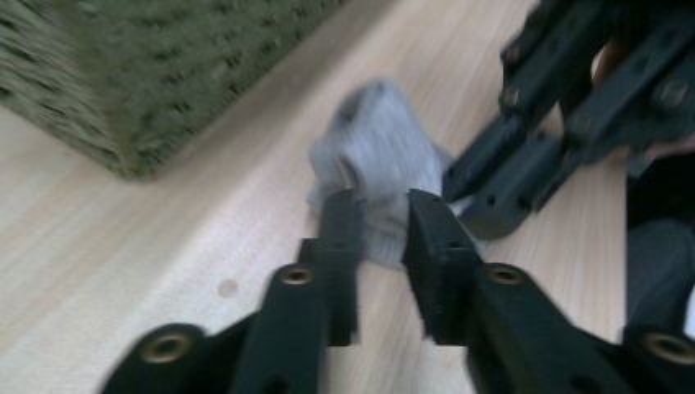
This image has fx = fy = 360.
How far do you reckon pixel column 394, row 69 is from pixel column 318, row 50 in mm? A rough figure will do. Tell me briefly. Looks like 45 millimetres.
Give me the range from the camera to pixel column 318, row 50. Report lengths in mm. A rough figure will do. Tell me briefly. Estimated at 198 millimetres.
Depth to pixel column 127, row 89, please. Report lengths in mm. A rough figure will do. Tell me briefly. Somewhere near 104 millimetres.
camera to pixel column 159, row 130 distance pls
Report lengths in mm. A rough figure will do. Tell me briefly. About 126 millimetres from the camera.
